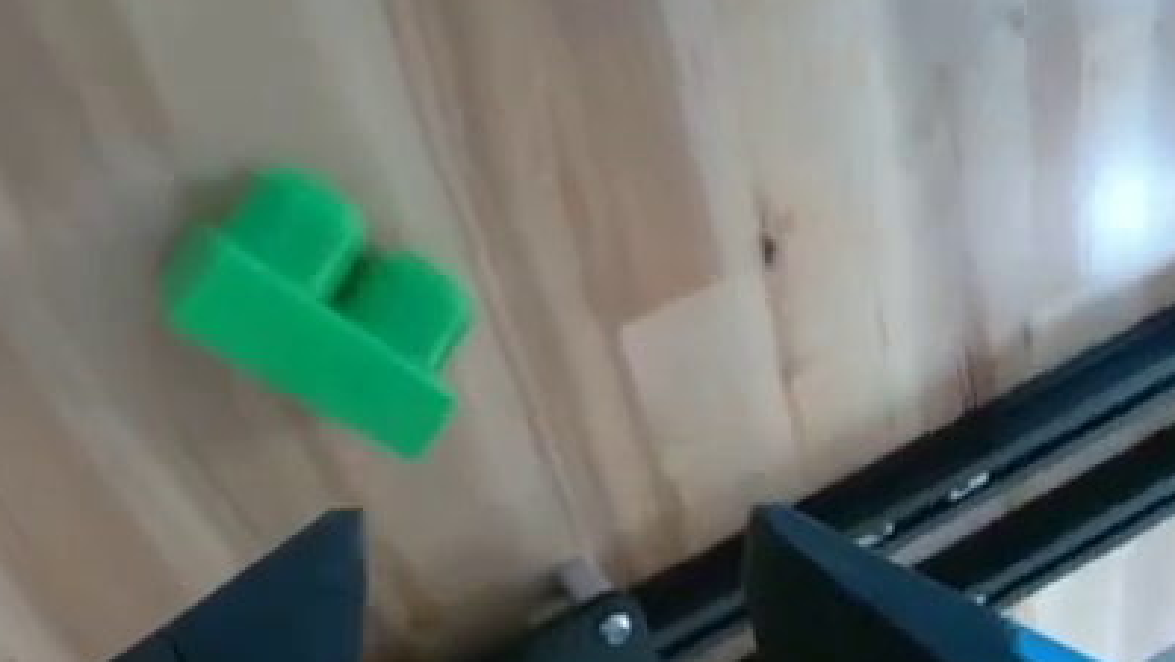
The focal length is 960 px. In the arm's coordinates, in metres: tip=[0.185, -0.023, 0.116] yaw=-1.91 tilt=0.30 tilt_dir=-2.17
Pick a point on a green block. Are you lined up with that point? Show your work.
Green block: at (323, 311)
Where the gripper would land: (358, 236)
Gap right in the picture ~ -0.014 m
Gap up in the picture ~ -0.006 m
Picture right, in the arm's axes = (cos(yaw), sin(yaw)) = (cos(-1.91), sin(-1.91)) = (-0.333, -0.943)
Picture up, in the arm's axes = (-sin(yaw), cos(yaw)) = (0.943, -0.333)
Move = gap right * picture right + gap up * picture up = -0.014 * (-0.333, -0.943) + (-0.006) * (0.943, -0.333) = (-0.001, 0.015) m
Goal = tip + move = (0.185, -0.023) + (-0.001, 0.015) = (0.184, -0.008) m
Distance to move = sqrt((-0.001)**2 + 0.015**2) = 0.015 m
Lined up (within 0.02 m)? 0.015 < 0.02, so yes
